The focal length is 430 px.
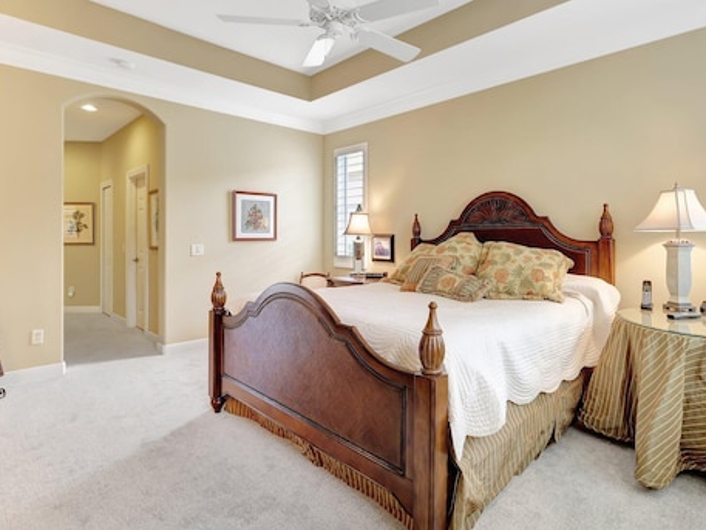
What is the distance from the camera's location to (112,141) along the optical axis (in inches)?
269

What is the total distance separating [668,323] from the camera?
216cm

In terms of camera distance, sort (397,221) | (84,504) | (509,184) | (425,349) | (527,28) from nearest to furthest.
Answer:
(425,349) → (84,504) → (527,28) → (509,184) → (397,221)

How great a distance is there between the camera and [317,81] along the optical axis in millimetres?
4717

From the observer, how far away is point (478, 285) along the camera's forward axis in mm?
2901

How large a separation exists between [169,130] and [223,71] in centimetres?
86

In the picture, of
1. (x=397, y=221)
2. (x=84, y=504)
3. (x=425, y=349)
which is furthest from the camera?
(x=397, y=221)

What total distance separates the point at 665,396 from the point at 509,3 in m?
2.67

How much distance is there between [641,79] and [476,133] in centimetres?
141

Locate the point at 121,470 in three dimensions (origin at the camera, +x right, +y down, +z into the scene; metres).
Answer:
(-1.19, 1.06, 2.46)

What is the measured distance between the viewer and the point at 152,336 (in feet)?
17.4

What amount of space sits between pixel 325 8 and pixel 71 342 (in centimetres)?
491

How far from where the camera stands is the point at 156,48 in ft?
12.5

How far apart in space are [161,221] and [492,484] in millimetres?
4042

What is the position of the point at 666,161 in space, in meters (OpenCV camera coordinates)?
(2.15, -0.71, 2.73)

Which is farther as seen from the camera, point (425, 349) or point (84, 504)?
point (84, 504)

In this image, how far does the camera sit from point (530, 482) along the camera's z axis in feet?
6.98

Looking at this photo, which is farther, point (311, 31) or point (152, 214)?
point (152, 214)

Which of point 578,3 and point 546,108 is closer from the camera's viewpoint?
point 578,3

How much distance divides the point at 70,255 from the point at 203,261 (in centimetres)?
403

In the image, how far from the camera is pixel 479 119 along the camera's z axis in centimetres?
388

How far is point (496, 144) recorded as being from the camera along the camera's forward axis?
3.75 metres

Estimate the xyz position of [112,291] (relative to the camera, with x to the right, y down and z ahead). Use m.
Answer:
(-3.70, 0.39, 7.24)
